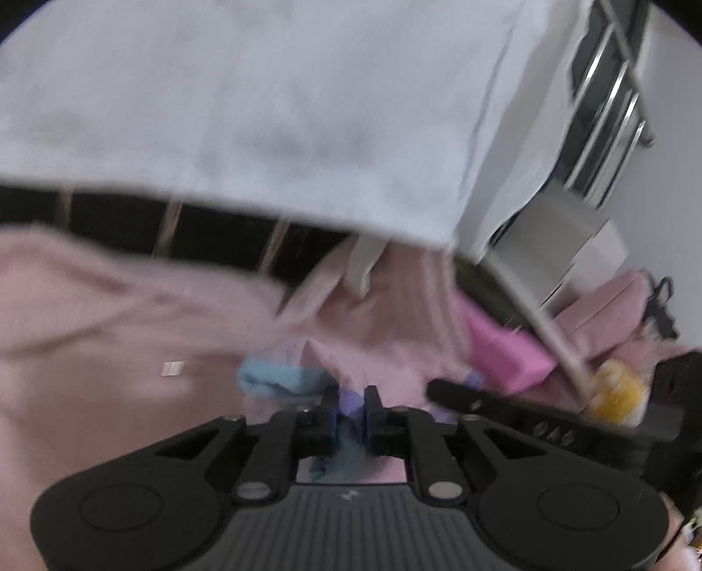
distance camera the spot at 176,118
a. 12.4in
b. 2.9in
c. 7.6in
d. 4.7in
c
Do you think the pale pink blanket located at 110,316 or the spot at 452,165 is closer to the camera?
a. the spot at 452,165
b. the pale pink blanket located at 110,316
b
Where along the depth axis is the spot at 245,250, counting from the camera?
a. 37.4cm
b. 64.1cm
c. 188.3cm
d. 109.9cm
a
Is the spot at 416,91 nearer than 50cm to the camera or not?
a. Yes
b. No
a
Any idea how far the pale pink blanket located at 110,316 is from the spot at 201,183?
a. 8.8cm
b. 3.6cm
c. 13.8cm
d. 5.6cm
c
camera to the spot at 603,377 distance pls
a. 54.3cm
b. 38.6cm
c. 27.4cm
c
